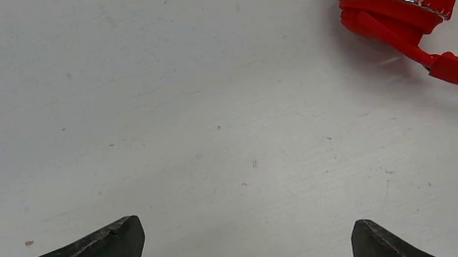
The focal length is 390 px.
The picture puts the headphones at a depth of 27.4 centimetres.
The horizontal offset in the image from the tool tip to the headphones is 10.1 centimetres right.
